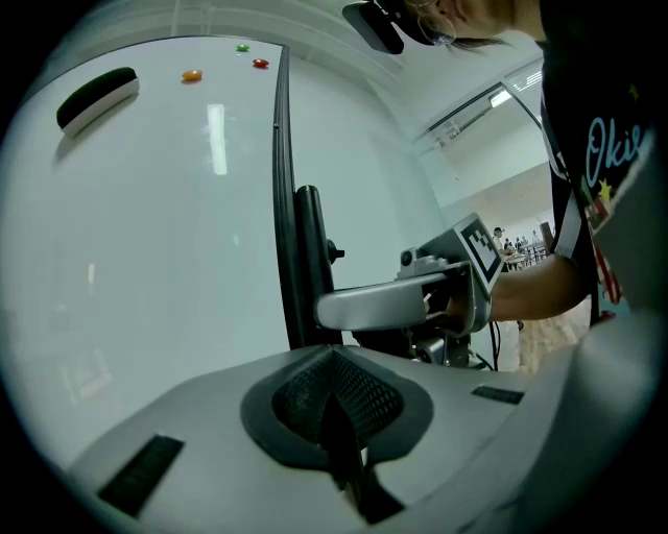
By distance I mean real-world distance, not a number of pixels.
Distance of the spot at pixel (201, 233) relative to the spot at pixel (357, 319)?
about 47.2 cm
Give me the depth of the black post at pixel (309, 261).
about 12.5 cm
Which of the spot at pixel (457, 234) and the spot at pixel (246, 204) is at the greater distance from the camera?
the spot at pixel (246, 204)
